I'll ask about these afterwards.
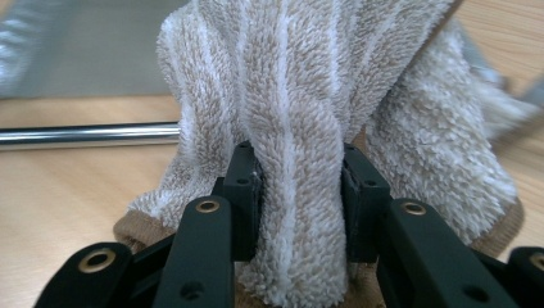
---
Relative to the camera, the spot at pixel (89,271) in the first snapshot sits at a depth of 5.3 cm.
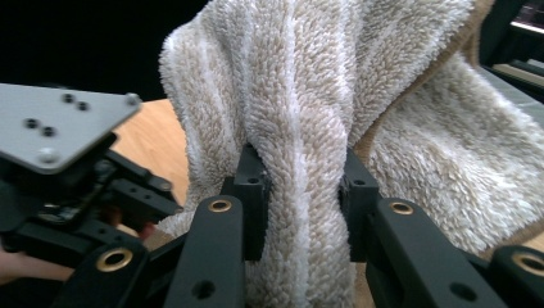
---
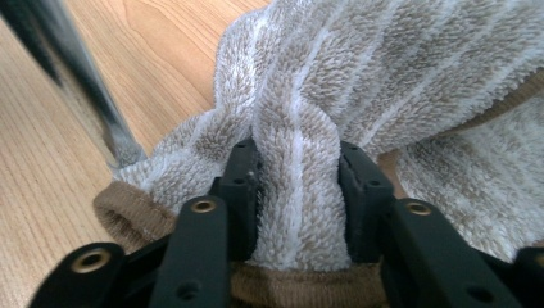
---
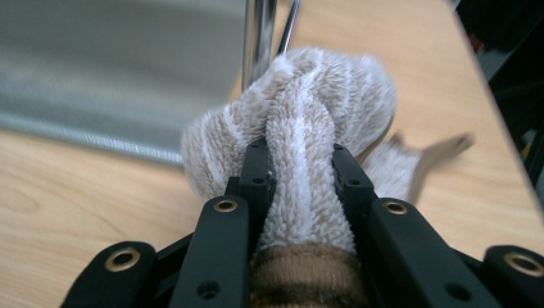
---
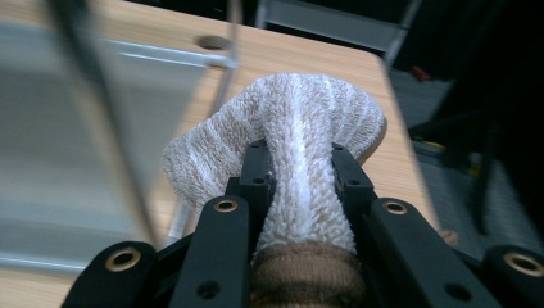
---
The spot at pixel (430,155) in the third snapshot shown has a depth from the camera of 12.4 cm.
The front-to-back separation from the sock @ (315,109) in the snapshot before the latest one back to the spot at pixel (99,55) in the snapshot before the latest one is 10.1 cm.
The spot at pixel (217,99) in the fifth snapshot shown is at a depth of 29.6 cm.
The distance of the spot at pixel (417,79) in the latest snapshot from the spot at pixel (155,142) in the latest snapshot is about 198.4 cm.
